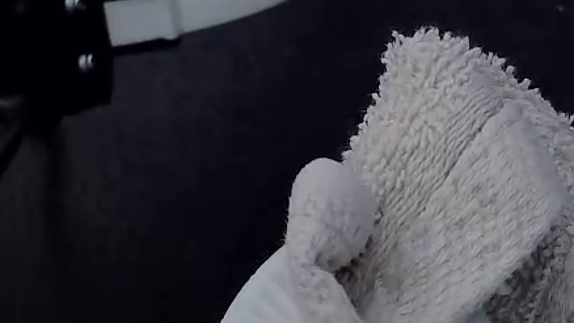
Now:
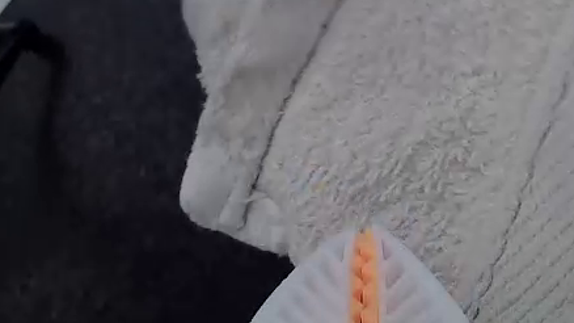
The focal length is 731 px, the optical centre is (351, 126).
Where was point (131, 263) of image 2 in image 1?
out of view
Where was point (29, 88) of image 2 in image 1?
[25, 169]
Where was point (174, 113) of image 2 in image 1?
[191, 224]
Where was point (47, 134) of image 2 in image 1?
[55, 218]
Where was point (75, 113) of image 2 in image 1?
[84, 205]
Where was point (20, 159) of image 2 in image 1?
[25, 235]
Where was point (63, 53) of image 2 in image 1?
[61, 143]
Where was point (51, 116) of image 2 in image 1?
[57, 201]
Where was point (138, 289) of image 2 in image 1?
out of view
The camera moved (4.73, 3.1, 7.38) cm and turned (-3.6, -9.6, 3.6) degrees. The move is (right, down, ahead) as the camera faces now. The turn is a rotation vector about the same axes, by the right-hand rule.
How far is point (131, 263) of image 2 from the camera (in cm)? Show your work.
Same point in image 1: out of view, so can't triangulate
Estimated depth ≈ 22.6 cm
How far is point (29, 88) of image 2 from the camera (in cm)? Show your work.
Same point in image 1: (25, 169)
Lens distortion: too large to triangulate
Estimated depth ≈ 36.4 cm
